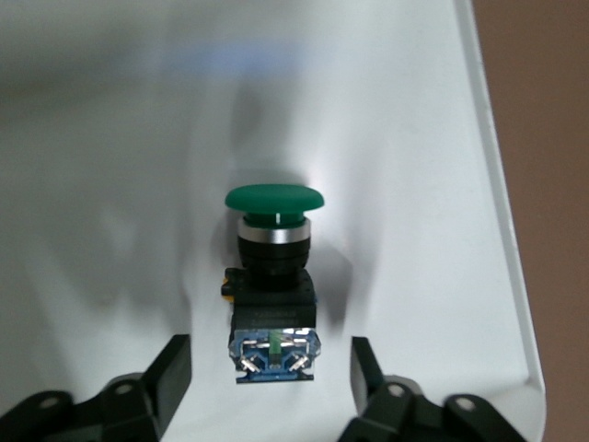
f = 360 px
What's the as-the-crow-flies distance from the button at (273, 267) to point (12, 236)? Give it in millimeters. Answer in JSON.
=> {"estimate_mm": 114}
What's the as-the-crow-flies distance from point (64, 133) to point (520, 191)? Give it in millimeters. Answer in JSON.
=> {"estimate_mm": 222}
What's the as-the-crow-flies distance from point (568, 310) to point (409, 71)? Give it in millimeters. Answer in JSON.
=> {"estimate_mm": 169}
What's the as-the-crow-flies distance from point (311, 303) to point (353, 50)? Give it in millimeters. Answer in JSON.
=> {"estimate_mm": 112}
Need depth of the button at (273, 267) from the camera. Give it in millimeters. Answer in JSON.
=> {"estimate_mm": 141}
Quick one: depth of point (64, 133)? Give it in millimeters. Answer in JSON.
=> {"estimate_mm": 148}
Camera distance of point (409, 71)? Give it in millimeters. Answer in JSON.
=> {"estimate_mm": 163}
